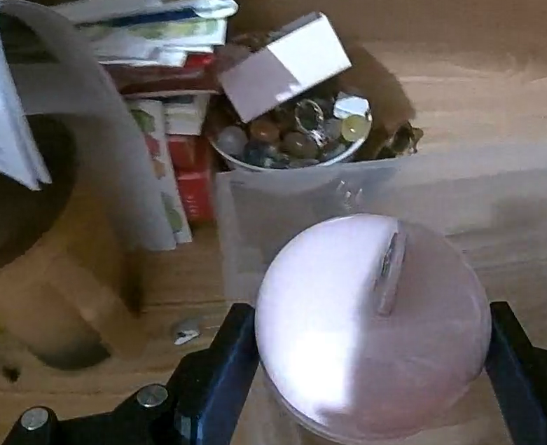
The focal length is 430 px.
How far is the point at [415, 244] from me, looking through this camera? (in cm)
10.2 cm
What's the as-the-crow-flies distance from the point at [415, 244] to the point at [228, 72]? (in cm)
17.1 cm
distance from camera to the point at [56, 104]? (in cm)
18.0 cm
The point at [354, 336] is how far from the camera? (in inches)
3.5 in
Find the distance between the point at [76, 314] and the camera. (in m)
0.184 m
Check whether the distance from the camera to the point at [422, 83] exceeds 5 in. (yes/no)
Yes
